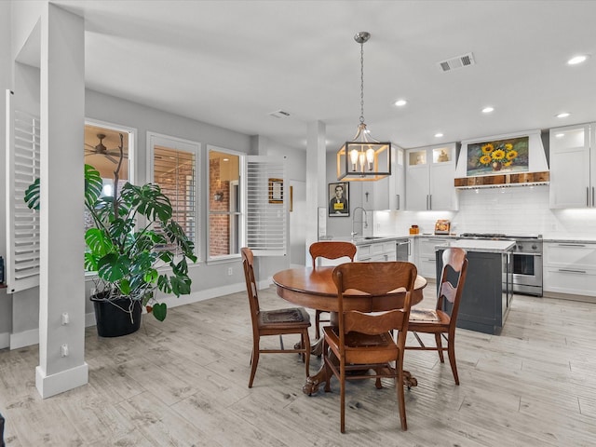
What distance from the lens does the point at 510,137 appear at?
5477mm

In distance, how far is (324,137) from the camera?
196 inches

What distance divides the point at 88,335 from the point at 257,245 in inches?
103

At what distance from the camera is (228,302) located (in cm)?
473

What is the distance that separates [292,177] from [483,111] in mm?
3603

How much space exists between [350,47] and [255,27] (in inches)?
32.4

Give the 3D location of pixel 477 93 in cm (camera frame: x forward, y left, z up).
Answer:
(376, -210, 152)

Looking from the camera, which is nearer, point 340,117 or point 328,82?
point 328,82

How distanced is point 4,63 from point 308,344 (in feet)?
12.4

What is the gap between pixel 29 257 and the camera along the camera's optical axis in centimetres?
285

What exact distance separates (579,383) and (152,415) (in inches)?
120

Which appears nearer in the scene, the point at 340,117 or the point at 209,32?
the point at 209,32

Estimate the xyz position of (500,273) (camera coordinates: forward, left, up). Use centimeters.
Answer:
(338, -213, -52)

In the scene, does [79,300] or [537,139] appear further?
[537,139]

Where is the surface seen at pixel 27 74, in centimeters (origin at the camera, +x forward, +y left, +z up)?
(309, 260, 144)

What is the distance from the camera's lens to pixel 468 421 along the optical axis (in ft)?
6.38

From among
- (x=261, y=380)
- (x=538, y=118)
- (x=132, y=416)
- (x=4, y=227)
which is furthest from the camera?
(x=538, y=118)

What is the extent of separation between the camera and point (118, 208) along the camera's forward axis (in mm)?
3420

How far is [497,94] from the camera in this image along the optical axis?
3785 mm

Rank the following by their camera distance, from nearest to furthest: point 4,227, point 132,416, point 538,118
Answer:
point 132,416 < point 4,227 < point 538,118

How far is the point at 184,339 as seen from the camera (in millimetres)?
3275

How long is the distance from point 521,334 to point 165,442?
11.5 feet

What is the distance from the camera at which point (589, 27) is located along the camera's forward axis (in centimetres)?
247
